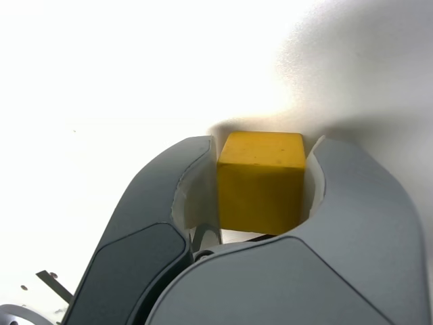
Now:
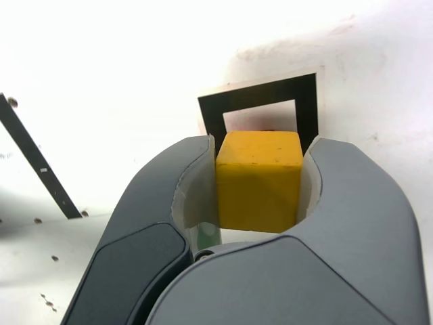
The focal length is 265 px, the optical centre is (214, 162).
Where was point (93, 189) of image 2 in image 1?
out of view
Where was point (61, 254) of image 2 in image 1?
out of view
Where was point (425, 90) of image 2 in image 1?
out of view
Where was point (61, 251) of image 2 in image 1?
out of view
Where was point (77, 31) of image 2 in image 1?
[76, 223]
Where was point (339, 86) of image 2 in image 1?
hidden
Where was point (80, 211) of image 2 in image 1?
out of view
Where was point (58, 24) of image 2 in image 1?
[62, 221]
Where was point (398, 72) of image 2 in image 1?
[420, 204]
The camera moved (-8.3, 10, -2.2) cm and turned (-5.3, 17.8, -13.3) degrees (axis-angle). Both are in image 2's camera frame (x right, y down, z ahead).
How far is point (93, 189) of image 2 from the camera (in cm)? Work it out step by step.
In image 1: out of view, so can't triangulate
Estimated depth ≈ 28.5 cm
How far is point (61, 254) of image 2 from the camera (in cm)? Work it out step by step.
In image 1: out of view, so can't triangulate
Estimated depth ≈ 34.5 cm
